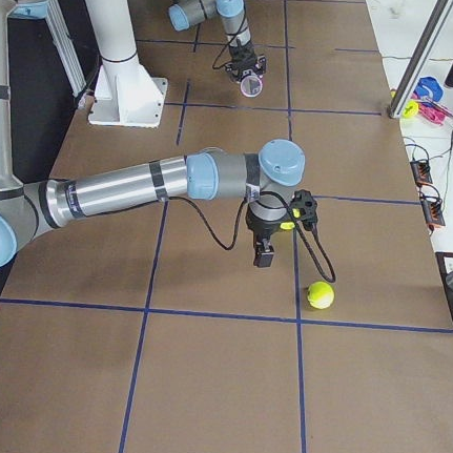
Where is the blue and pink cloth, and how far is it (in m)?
(430, 87), 1.676 m
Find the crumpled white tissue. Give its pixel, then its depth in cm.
(390, 0), 210.7 cm
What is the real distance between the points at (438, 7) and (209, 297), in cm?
105.0
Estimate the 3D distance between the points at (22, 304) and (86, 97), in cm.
79.0
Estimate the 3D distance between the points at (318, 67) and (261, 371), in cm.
122.4
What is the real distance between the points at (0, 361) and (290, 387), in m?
0.706
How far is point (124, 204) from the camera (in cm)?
75.2
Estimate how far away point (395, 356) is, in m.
0.953
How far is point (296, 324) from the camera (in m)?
1.001
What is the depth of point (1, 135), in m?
0.588
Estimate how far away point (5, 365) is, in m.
0.944
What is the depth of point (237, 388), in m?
0.912
